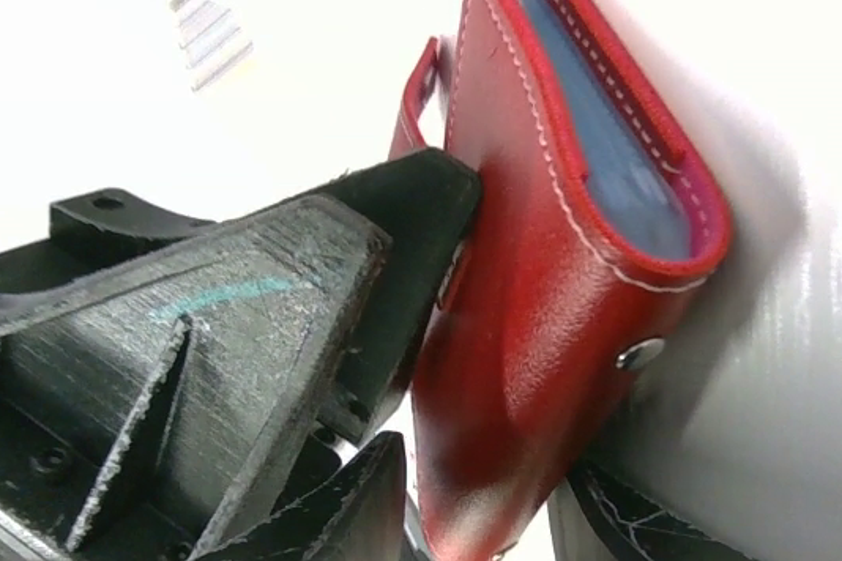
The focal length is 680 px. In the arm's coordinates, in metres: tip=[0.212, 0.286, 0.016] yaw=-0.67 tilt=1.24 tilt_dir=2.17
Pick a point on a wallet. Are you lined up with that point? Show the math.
Wallet: pixel (596, 243)
Spot straight below the gripper: (476, 441)
Gap right in the image ≈ 0.041 m
Gap up in the image ≈ 0.064 m
Image right, in the arm's axes = (cos(yaw), sin(yaw)) = (cos(-0.67), sin(-0.67)) = (0.784, -0.621)
Image up, in the arm's axes = (-sin(yaw), cos(yaw)) = (0.621, 0.784)
Move = gap right × image right + gap up × image up = 0.041 × (0.784, -0.621) + 0.064 × (0.621, 0.784) = (0.072, 0.025) m
Goal = tip + move = (0.212, 0.286) + (0.072, 0.025) = (0.284, 0.311) m
Distance to move = √(0.072² + 0.025²) = 0.076 m
Lined up (within 0.02 m)? 0.076 ≥ 0.02, so no
